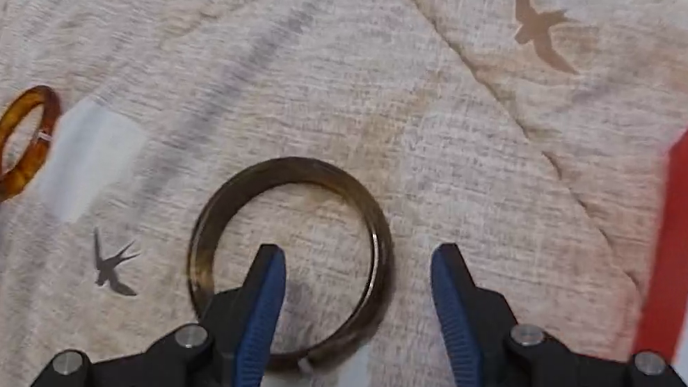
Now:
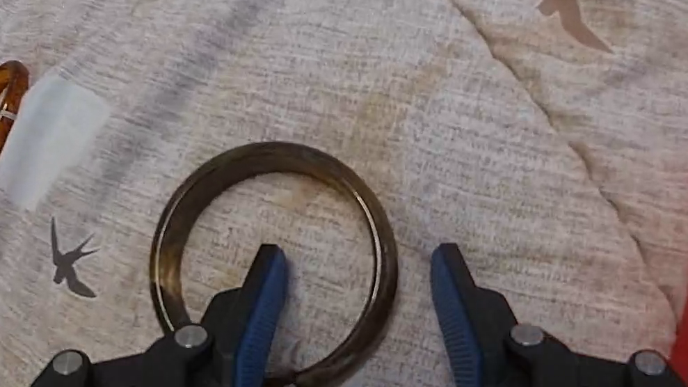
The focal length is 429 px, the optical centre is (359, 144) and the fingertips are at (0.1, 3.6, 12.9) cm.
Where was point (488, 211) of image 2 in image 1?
[477, 204]
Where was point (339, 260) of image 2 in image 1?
[344, 252]
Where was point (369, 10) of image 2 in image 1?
[370, 45]
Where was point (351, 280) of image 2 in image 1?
[355, 270]
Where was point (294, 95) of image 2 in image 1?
[308, 119]
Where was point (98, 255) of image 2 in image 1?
[138, 259]
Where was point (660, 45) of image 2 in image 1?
[622, 65]
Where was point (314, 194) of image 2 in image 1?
[323, 199]
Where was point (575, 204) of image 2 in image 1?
[550, 200]
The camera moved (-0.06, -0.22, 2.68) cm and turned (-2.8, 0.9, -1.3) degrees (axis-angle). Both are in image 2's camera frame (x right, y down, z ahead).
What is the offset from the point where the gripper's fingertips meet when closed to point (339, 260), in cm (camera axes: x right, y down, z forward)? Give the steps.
Same point in image 1: (344, 252)
Lens distortion: small
With the camera's turn undone = (344, 252) rotated by (2.8, -0.9, 1.3) degrees = (335, 230)
Disparity in y = 230 - 260 = -30 px
Pixels from centre = 230 - 144 = 86 px
Depth = (focal length * move down - pixels from centre * move ahead) / disparity = (429 * (-0.22) - 86 * 2.68) / (-30) = (-94.38 - 230.48) / (-30) = -324.86 / (-30) = 10.8 cm
Right of the camera = (x - centre x) * depth / focal length = (339 - 359) * 10.8 / 429 = -0.5 cm
Down from the camera = (y - centre y) * depth / focal length = (260 - 144) * 10.8 / 429 = 2.9 cm
Offset = (right, down, depth) - fingertips = (-0.5, 2.9, 10.8) - (0.1, 3.6, 12.9) = (-0.6, -0.7, -2.1) cm
Between the fingers? maybe
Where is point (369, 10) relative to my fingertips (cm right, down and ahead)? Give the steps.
Same point in image 1: (370, 45)
Lens distortion: too large to triangulate
Depth ~ 15.0 cm
Right of the camera ~ 0.3 cm
Down from the camera ~ -4.9 cm
Offset = (right, down, depth) - fingertips = (0.3, -4.9, 15.0) - (0.1, 3.6, 12.9) = (0.2, -8.5, 2.1) cm
Between the fingers? no
